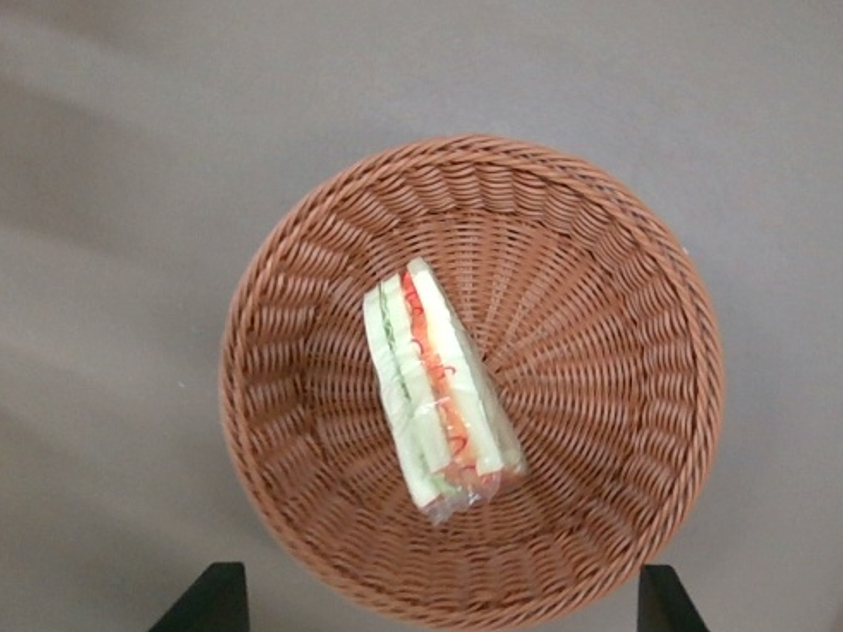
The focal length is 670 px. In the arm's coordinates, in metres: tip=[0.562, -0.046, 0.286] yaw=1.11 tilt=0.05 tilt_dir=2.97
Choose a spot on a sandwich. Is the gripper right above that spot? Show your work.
Sandwich: pixel (438, 394)
Where the gripper would land: (475, 430)
Gap right in the picture ≈ -0.019 m
Gap up in the picture ≈ 0.015 m
Picture right, in the arm's axes = (cos(yaw), sin(yaw)) = (cos(1.11), sin(1.11)) = (0.445, 0.896)
Picture up, in the arm's axes = (-sin(yaw), cos(yaw)) = (-0.896, 0.445)
Move = gap right × picture right + gap up × picture up = -0.019 × (0.445, 0.896) + 0.015 × (-0.896, 0.445) = (-0.022, -0.010) m
Goal = tip + move = (0.562, -0.046) + (-0.022, -0.010) = (0.540, -0.056) m
Length of the move = √((-0.022)² + (-0.010)²) = 0.024 m
Lined up (within 0.02 m)? 0.024 ≥ 0.02, so no
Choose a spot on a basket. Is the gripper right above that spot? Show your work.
Basket: pixel (630, 457)
Where the gripper would land: (475, 430)
Gap right in the picture ≈ 0.096 m
Gap up in the picture ≈ -0.041 m
Picture right, in the arm's axes = (cos(yaw), sin(yaw)) = (cos(1.11), sin(1.11)) = (0.445, 0.896)
Picture up, in the arm's axes = (-sin(yaw), cos(yaw)) = (-0.896, 0.445)
Move = gap right × picture right + gap up × picture up = 0.096 × (0.445, 0.896) + (-0.041) × (-0.896, 0.445) = (0.079, 0.068) m
Goal = tip + move = (0.562, -0.046) + (0.079, 0.068) = (0.641, 0.022) m
Length of the move = √(0.079² + 0.068²) = 0.104 m
Lined up (within 0.02 m)? 0.104 ≥ 0.02, so no
